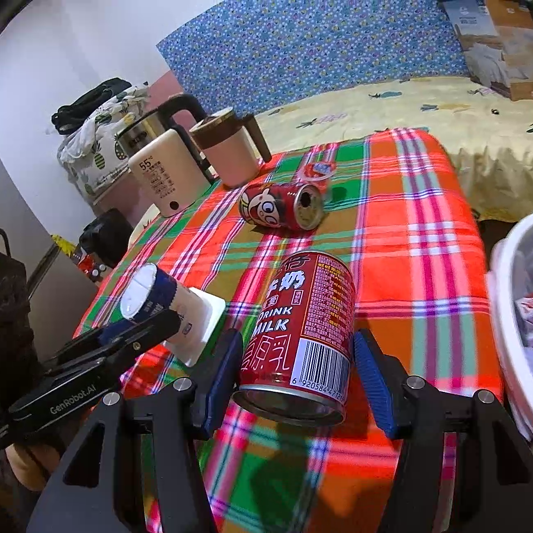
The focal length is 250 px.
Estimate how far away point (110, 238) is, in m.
0.951
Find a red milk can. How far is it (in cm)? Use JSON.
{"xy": [305, 329], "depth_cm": 10.5}
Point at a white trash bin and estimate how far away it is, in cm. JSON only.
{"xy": [506, 329], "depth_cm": 11.6}
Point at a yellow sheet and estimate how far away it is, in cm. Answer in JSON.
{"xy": [466, 122], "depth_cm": 47.1}
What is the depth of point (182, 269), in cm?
30.8
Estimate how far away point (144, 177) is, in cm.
41.2
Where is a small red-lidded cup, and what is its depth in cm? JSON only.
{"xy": [318, 170], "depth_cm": 26.9}
